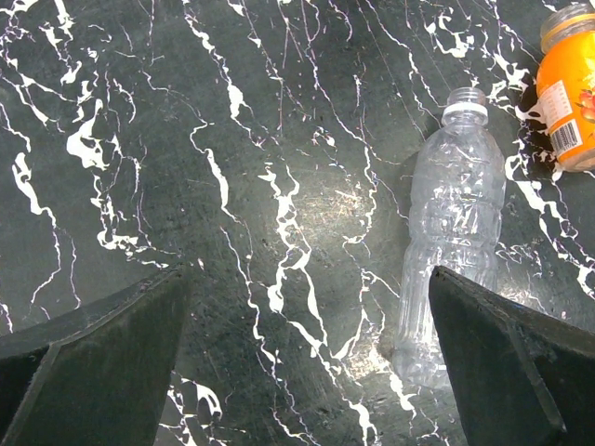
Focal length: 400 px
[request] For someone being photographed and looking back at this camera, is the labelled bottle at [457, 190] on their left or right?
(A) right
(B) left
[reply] B
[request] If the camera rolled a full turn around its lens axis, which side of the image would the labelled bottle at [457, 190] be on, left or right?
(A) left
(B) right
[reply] B
